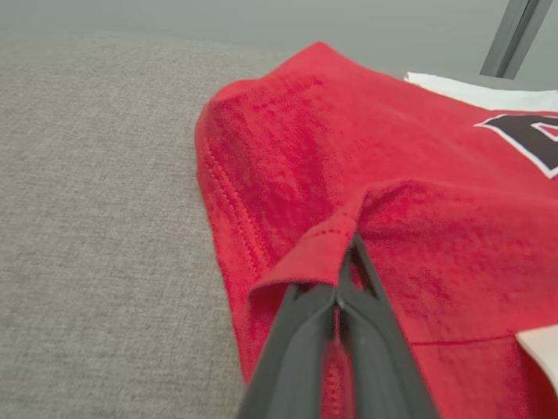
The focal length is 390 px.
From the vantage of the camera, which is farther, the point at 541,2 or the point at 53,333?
the point at 541,2

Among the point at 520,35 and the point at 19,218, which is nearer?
the point at 19,218

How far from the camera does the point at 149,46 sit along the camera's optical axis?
299mm

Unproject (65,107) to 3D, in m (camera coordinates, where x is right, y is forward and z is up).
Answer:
(-0.112, 0.219, 0.054)

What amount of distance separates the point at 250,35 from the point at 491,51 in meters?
0.354

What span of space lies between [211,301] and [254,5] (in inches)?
18.77

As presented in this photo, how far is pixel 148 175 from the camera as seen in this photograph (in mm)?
180

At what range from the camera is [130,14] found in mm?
532

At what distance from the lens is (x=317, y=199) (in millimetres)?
129

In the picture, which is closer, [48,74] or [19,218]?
[19,218]

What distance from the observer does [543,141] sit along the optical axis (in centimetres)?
14.3

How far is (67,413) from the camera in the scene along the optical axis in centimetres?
11.6

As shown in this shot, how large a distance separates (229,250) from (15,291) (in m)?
0.070

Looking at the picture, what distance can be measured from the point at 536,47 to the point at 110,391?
641 millimetres

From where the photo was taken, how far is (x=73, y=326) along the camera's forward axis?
13.2 centimetres

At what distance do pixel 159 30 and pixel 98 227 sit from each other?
469 mm

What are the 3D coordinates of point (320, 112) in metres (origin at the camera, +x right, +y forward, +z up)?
(0.015, 0.135, 0.034)

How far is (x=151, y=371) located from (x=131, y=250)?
0.047 meters

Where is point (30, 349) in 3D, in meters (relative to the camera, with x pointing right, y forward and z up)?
(-0.073, 0.128, -0.041)

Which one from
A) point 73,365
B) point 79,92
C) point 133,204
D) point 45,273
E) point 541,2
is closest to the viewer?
point 73,365

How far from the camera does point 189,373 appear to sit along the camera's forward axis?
0.400 feet

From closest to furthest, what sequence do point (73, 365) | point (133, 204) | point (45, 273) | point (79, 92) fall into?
point (73, 365), point (45, 273), point (133, 204), point (79, 92)

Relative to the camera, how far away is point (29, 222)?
16.2 centimetres
